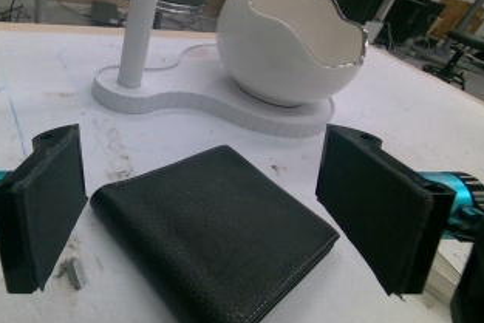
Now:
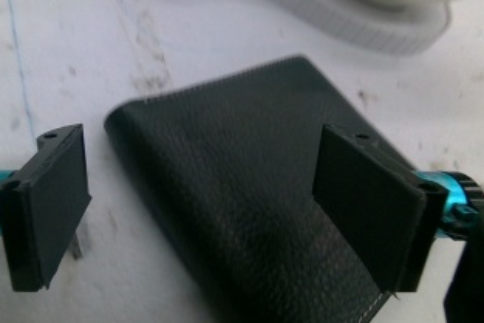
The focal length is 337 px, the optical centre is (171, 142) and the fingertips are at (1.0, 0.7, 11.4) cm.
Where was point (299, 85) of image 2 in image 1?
[224, 164]
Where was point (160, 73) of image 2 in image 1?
[126, 167]
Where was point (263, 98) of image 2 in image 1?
[199, 174]
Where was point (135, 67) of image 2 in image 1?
[108, 165]
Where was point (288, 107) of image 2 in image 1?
[216, 180]
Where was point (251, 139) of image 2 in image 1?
[191, 201]
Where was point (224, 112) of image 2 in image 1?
[171, 185]
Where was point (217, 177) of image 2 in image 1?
[167, 226]
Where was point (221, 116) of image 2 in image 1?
[169, 188]
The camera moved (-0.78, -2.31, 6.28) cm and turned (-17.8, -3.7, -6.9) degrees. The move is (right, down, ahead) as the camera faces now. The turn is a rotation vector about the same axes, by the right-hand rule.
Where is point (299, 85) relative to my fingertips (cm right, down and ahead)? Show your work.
Match in image 1: (224, 164)
Lens distortion: small
Without the rotation = (224, 164) rotated by (17.8, 3.7, 6.9) degrees = (252, 65)
Disparity in x = 252 − 299 = -47 px
Pixels from centre = 252 − 171 = 81 px
Depth = (focal length × move right − pixels from centre × move ahead) / disparity = (337 × (-0.78) − 81 × 6.28) / (-47) = (-262.86 − 508.68) / (-47) = -771.54 / (-47) = 16.4 cm
Right of the camera = (x − centre x) × depth / focal length = (299 − 171) × 16.4 / 337 = 6.2 cm
Down from the camera = (y − centre y) × depth / focal length = (85 − 142) × 16.4 / 337 = -2.8 cm
From the fingertips = (right, down, depth) − fingertips = (6.2, -2.8, 16.4) − (1.0, 0.7, 11.4) = (5.2, -3.5, 5.0) cm
Between the fingers? no
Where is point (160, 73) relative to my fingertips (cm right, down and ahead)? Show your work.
Match in image 1: (126, 167)
Lens distortion: small
Without the rotation = (126, 167) rotated by (17.8, 3.7, 6.9) degrees = (151, 57)
Disparity in y = 57 − 73 = -16 px
Pixels from centre = 57 − 142 = -85 px
Depth = (focal length × move down − pixels from centre × move ahead) / disparity = (337 × (-2.31) − (-85) × 6.28) / (-16) = (-778.47 − (-533.8)) / (-16) = -244.67 / (-16) = 15.3 cm
Right of the camera = (x − centre x) × depth / focal length = (160 − 171) × 15.3 / 337 = -0.5 cm
Down from the camera = (y − centre y) × depth / focal length = (73 − 142) × 15.3 / 337 = -3.1 cm
From the fingertips = (right, down, depth) − fingertips = (-0.5, -3.1, 15.3) − (1.0, 0.7, 11.4) = (-1.5, -3.8, 3.9) cm
Between the fingers? no
